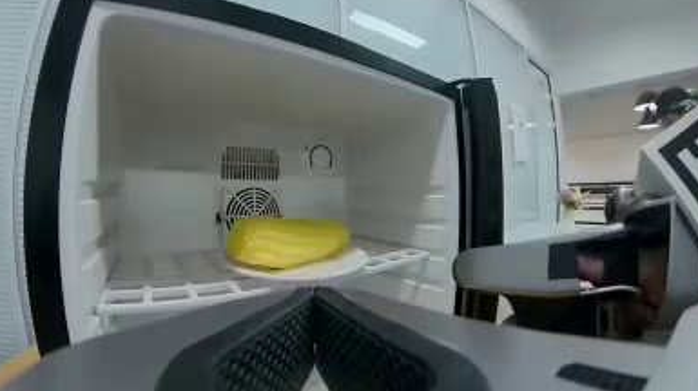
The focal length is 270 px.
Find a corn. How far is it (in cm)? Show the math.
Position in the image: (271, 243)
Endpoints: (288, 219), (288, 267)
Span in pixels = 267 − 219 = 48 px
True span ≈ 4.3 cm
Depth = focal length × true span ÷ span in pixels = 270 × 4.3 ÷ 48 = 24.2 cm
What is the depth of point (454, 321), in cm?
7.2
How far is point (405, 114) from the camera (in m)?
0.333
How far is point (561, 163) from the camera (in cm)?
244.5
